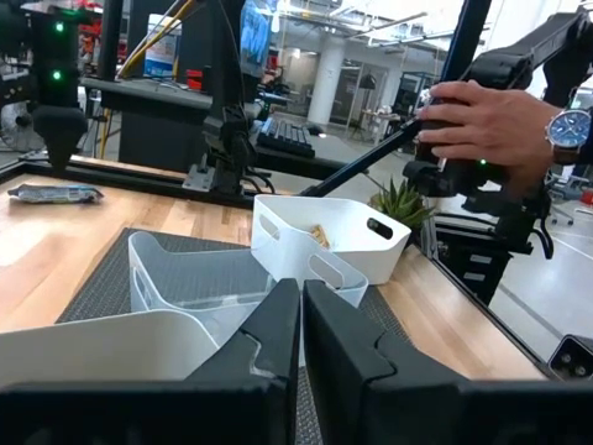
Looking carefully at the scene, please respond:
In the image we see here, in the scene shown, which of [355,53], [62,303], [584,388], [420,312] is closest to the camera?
[584,388]

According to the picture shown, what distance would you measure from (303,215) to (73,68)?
35.9 cm

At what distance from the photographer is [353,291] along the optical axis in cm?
36.8

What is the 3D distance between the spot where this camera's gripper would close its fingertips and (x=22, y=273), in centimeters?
42.8

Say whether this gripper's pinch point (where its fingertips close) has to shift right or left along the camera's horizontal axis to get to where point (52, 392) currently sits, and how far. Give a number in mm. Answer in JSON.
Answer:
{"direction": "left", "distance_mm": 22}

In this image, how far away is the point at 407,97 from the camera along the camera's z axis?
12.996ft

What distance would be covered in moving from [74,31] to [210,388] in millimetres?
545

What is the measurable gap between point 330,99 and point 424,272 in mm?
3706

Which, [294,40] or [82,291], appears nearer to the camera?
[82,291]

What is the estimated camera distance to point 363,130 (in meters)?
3.936

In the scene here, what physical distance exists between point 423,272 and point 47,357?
519 mm

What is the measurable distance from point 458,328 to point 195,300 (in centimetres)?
31.8

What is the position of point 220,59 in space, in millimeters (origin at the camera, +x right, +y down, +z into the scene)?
(-121, -257, 627)

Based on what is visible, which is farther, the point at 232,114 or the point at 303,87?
the point at 303,87

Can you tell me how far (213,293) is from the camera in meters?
0.457

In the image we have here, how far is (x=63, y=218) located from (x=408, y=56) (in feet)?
13.115

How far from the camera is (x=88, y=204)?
1.945 feet

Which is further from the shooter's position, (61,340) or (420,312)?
(420,312)

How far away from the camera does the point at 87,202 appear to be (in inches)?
23.74

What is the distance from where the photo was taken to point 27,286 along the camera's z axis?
0.397m

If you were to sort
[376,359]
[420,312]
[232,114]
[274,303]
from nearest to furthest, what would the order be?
[376,359] < [274,303] < [420,312] < [232,114]

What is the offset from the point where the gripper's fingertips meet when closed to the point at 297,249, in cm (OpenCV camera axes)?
(-0.1, 0.9, 32.7)

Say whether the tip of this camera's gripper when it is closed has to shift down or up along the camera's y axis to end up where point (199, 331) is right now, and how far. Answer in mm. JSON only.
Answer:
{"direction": "down", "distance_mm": 52}

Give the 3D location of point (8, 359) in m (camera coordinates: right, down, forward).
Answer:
(-0.161, 0.076, 0.208)

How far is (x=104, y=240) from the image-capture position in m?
0.514

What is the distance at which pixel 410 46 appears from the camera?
391.3 centimetres

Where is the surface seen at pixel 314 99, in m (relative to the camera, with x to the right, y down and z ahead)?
(0.171, -1.241, 4.082)
